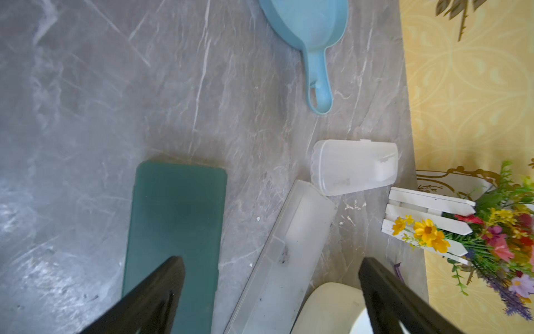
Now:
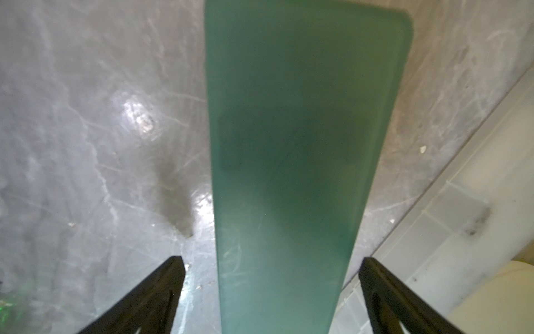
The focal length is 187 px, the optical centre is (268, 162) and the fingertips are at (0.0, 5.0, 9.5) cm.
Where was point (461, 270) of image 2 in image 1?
[286, 287]
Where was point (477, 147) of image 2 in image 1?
[282, 215]
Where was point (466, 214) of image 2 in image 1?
[278, 250]
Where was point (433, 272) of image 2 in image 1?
[270, 291]
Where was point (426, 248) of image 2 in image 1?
[264, 276]
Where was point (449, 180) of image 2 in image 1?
[273, 234]
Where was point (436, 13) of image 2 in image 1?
[248, 160]
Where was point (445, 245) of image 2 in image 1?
[271, 271]
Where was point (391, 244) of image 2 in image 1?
[250, 281]
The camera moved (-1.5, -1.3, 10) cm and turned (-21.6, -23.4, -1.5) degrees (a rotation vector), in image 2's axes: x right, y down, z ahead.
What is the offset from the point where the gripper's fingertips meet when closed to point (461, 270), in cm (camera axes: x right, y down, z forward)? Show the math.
Same point in image 1: (286, 287)
Lens distortion: small
Without the rotation = (286, 287) rotated by (21.6, 23.4, 1.5) degrees = (359, 211)
Parallax in x = 359 - 461 = -102 px
Pixels from centre = 359 - 268 = 91 px
Depth = (focal length * move right - pixels from centre * move ahead) / parallax = (187 * (-1.5) - 91 * 10) / (-102) = (-280.5 - 910) / (-102) = -1190.5 / (-102) = 11.7 cm
Right of the camera: about 12.1 cm
Down from the camera: about 6.4 cm
Offset = (right, down, depth) - fingertips = (12.1, 6.4, 11.7) - (0.0, 5.0, 9.5) = (12.1, 1.4, 2.2) cm
Would the fingertips close on that exact spot? no
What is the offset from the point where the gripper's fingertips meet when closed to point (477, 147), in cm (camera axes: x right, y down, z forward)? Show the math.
Same point in image 1: (282, 215)
Lens distortion: small
Without the rotation = (282, 215) rotated by (21.6, 23.4, 1.5) degrees = (364, 146)
Parallax in x = 364 - 477 = -113 px
Pixels from centre = 364 - 268 = 96 px
Depth = (focal length * move right - pixels from centre * move ahead) / parallax = (187 * (-1.5) - 96 * 10) / (-113) = (-280.5 - 960) / (-113) = -1240.5 / (-113) = 11.0 cm
Right of the camera = (x - centre x) * depth / focal length = (477 - 268) * 11.0 / 187 = 12.3 cm
Down from the camera = (y - centre y) * depth / focal length = (147 - 162) * 11.0 / 187 = -0.9 cm
Offset = (right, down, depth) - fingertips = (12.3, -0.9, 11.0) - (0.0, 5.0, 9.5) = (12.3, -5.9, 1.5) cm
Would the fingertips close on that exact spot? no
